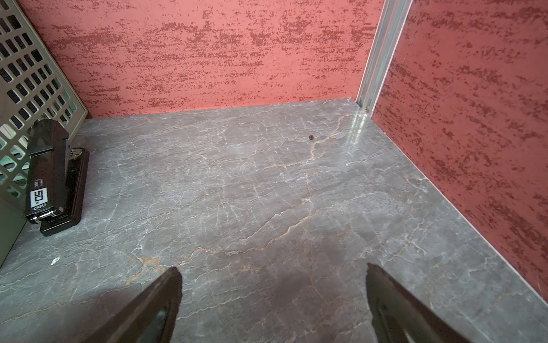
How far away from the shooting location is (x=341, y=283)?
0.179 meters

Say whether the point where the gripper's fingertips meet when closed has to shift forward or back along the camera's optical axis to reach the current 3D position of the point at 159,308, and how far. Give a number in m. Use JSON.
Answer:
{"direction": "back", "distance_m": 0.017}

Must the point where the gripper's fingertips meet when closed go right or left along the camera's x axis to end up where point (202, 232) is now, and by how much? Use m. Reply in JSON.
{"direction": "left", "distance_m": 0.077}

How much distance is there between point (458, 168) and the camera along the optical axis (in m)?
0.282

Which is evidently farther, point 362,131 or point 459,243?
point 362,131

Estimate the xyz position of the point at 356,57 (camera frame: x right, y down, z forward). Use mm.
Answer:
(184, -220, 414)

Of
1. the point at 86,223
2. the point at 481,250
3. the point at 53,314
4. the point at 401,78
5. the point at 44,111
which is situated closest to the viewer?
the point at 53,314

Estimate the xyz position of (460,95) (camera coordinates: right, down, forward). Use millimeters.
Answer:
(269, -95, 272)

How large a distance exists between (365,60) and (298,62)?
6.02 inches

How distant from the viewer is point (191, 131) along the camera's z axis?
35.1cm

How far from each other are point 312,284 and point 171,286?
0.438 ft

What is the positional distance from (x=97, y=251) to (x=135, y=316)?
19.3 centimetres

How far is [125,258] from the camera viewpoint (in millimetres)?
196

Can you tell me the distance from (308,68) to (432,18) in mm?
206

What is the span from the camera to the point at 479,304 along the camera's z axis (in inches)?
6.58

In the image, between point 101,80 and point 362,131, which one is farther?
point 101,80

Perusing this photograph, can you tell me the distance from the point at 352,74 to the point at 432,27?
15.4 cm

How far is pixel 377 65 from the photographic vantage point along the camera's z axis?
407 mm

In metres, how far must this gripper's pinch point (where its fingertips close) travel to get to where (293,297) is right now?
0.098

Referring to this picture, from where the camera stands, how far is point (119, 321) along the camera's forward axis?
0.208 feet

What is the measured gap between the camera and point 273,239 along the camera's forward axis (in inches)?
8.24

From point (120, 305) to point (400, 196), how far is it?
31.9 centimetres

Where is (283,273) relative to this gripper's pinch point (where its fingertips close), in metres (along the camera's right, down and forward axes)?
(0.012, 0.045, 0.090)

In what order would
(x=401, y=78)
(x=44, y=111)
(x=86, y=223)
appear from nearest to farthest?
(x=86, y=223), (x=44, y=111), (x=401, y=78)

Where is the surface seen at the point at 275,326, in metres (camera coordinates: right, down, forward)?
(0.004, 0.121, 0.157)

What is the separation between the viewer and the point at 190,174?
277 mm

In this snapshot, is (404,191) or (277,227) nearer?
(277,227)
